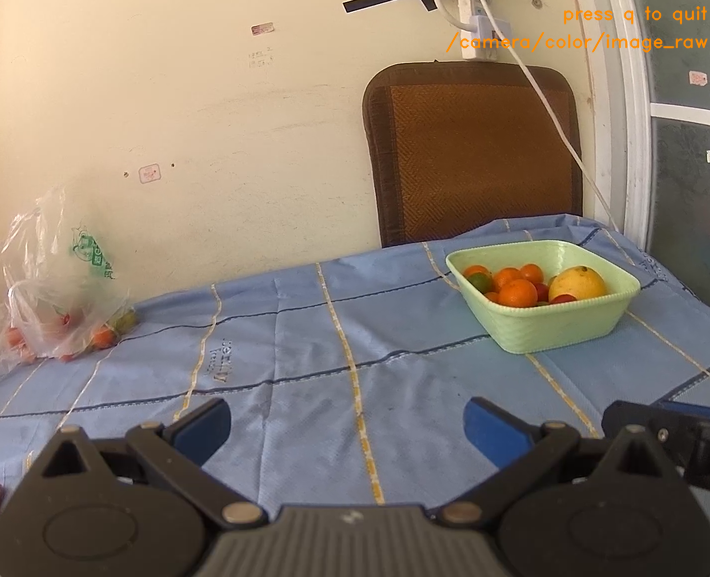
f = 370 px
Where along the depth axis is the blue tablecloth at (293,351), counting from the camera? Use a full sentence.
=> The blue tablecloth at (293,351) has a depth from the camera of 36.5cm.
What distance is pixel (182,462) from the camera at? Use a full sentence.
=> The distance from the camera to pixel (182,462) is 7.1cm.
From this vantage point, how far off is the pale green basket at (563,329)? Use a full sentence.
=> As far as I can tell, the pale green basket at (563,329) is 28.5cm from the camera.
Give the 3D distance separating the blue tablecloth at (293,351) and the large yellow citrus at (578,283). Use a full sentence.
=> From the blue tablecloth at (293,351) to the large yellow citrus at (578,283) it is 28.4cm.
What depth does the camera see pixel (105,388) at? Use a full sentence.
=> Pixel (105,388) has a depth from the camera of 33.5cm.
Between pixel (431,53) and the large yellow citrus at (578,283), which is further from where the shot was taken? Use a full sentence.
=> Looking at the large yellow citrus at (578,283) and pixel (431,53), the one further back is pixel (431,53).
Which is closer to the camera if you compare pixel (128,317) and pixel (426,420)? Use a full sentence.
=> Of pixel (128,317) and pixel (426,420), the camera is closer to pixel (426,420).
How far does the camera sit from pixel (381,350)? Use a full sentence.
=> Measured from the camera, pixel (381,350) is 34.3cm away.
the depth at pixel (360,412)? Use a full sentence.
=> From the lens, pixel (360,412) is about 27.0cm away.
